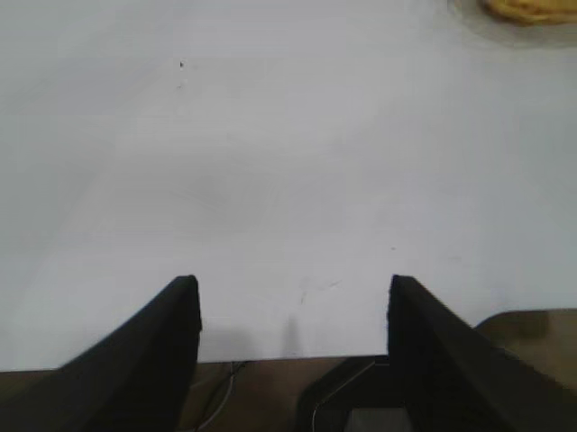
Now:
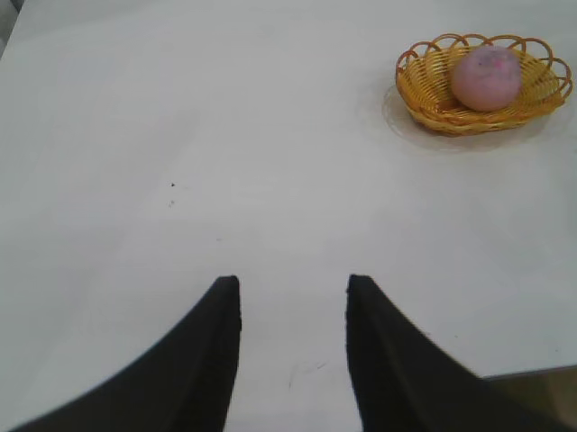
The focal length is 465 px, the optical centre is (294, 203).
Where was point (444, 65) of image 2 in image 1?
out of view
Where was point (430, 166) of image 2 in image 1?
[488, 63]
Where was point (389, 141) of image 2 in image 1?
[444, 26]
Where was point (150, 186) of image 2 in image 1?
[155, 61]
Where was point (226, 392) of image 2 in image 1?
on the gripper
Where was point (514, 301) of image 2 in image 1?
[554, 233]
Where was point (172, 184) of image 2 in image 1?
[180, 64]
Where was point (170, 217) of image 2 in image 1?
[179, 102]
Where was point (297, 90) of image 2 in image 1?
out of view
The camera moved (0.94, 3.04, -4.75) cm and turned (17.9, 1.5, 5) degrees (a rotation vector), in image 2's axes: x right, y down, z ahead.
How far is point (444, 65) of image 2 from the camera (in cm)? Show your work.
Same point in image 1: out of view, so can't triangulate
Depth by eye: about 47.0 cm
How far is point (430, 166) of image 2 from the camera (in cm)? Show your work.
Same point in image 1: (488, 63)
Lens distortion: small
With the camera's turn undone = (488, 63) rotated by (-17.9, -1.5, -5) degrees = (459, 198)
Disparity in y = 198 - 166 = 32 px
Pixels from centre = 198 - 203 = -5 px
Depth = (focal length * move down - pixels from centre * move ahead) / disparity = (465 * 3.04 - (-5) * (-4.75)) / 32 = (1413.6 - 23.75) / 32 = 1389.85 / 32 = 43.4 cm
